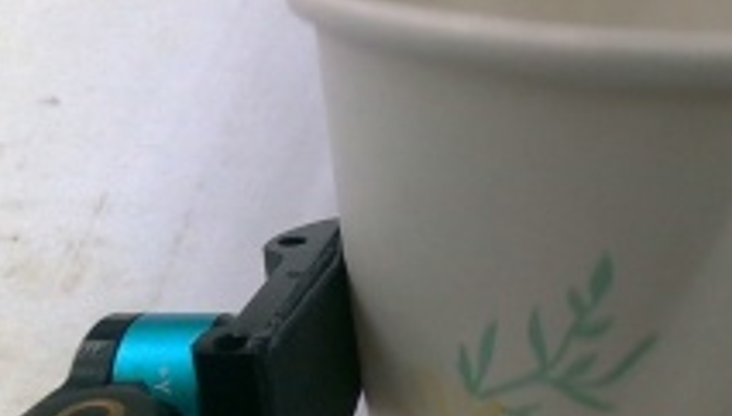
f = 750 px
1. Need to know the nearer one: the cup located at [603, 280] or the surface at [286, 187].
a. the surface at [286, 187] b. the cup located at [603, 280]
b
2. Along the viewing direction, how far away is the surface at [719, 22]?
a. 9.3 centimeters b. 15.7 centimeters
a
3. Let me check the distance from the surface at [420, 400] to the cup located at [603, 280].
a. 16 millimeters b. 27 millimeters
b
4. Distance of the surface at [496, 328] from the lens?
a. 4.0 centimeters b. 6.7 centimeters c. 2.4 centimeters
b
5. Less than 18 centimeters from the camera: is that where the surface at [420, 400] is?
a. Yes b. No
a
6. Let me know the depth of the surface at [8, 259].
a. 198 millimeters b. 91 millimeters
a
